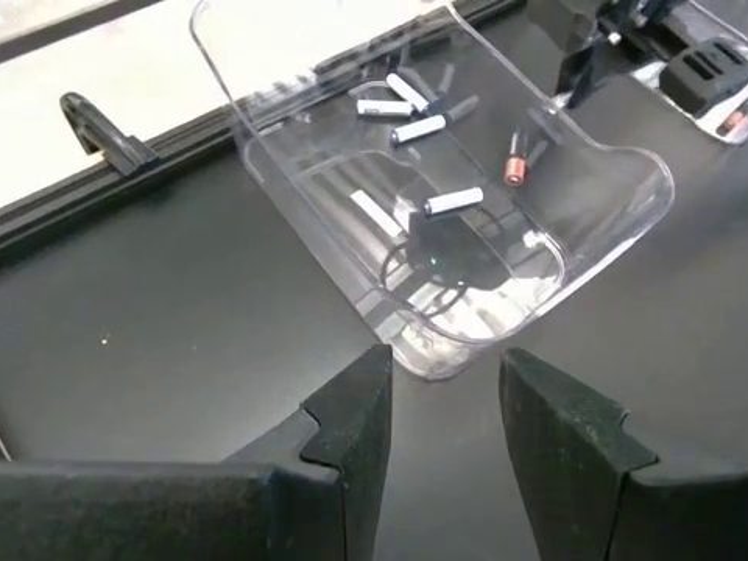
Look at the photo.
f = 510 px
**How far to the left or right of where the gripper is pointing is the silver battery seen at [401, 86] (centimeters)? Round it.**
1 to the left

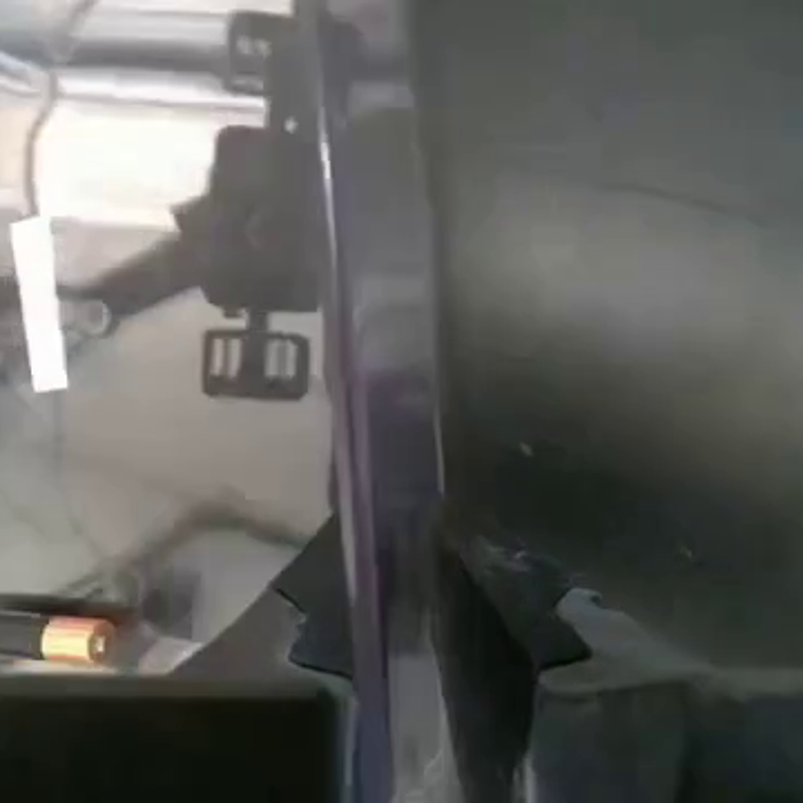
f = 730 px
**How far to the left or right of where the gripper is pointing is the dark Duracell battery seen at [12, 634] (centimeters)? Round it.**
9 to the left

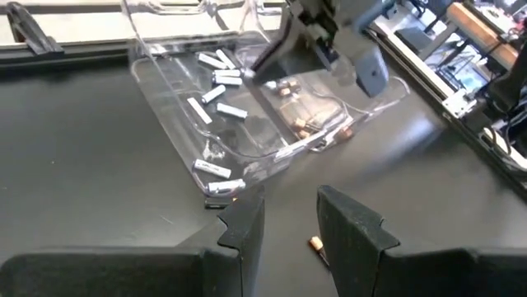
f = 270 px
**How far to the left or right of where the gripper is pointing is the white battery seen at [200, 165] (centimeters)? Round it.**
9 to the left

